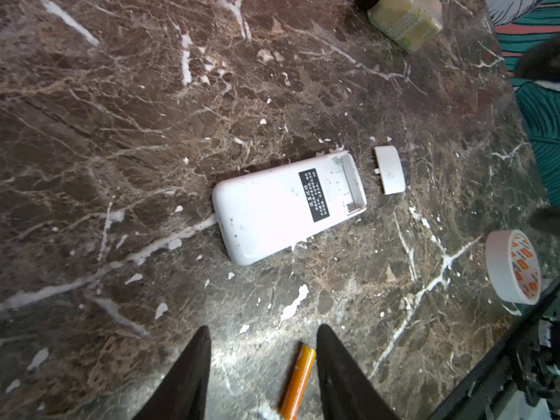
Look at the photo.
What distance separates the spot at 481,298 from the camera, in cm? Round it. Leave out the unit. 32
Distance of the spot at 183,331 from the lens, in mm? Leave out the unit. 139
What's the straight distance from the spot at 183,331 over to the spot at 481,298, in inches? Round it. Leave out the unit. 14
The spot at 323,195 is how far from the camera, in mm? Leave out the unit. 188
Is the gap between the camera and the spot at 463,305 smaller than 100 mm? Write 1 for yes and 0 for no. 0
